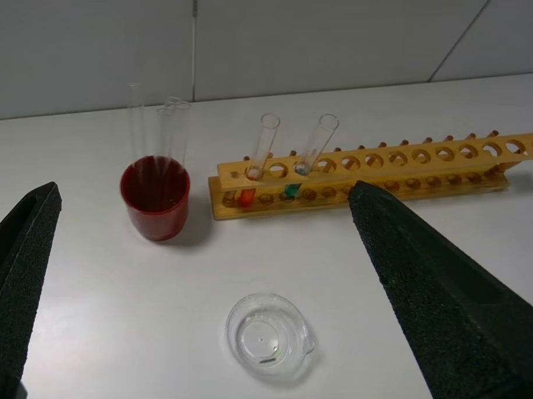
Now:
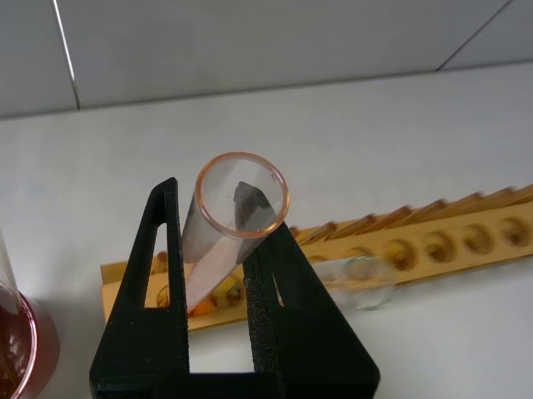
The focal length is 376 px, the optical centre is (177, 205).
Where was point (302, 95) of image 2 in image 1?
[331, 95]
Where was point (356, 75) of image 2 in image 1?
[369, 83]
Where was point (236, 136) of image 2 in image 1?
[287, 117]
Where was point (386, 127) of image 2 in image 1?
[387, 114]
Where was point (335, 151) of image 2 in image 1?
[351, 127]
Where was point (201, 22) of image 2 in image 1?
[268, 49]
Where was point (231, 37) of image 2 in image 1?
[285, 58]
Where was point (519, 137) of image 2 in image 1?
[487, 122]
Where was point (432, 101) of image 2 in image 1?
[423, 99]
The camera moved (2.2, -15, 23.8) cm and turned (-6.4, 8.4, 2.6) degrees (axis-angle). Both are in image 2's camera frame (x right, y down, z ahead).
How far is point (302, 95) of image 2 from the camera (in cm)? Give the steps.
Match in image 1: (331, 95)
Lens distortion: small
With the camera's turn undone = (331, 95) rotated by (6.4, -8.4, -2.6) degrees = (269, 48)
Parallax in y = 48 - 95 = -47 px
Pixels from centre = 48 - 205 = -157 px
Depth = (focal length * move down - pixels from centre * move ahead) / parallax = (376 * (-15) - (-157) * 23.8) / (-47) = (-5640 - (-3736.6)) / (-47) = -1903.4 / (-47) = 40.5 cm
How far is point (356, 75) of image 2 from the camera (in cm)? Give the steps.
Match in image 1: (369, 83)
Lens distortion: small
With the camera's turn undone = (369, 83) rotated by (6.4, -8.4, -2.6) degrees = (304, 36)
Parallax in x = 304 - 356 = -52 px
Pixels from centre = 304 - 177 = 127 px
Depth = (focal length * move right - pixels from centre * move ahead) / parallax = (376 * 2.2 - 127 * 23.8) / (-52) = (827.2 - 3022.6) / (-52) = -2195.4 / (-52) = 42.2 cm
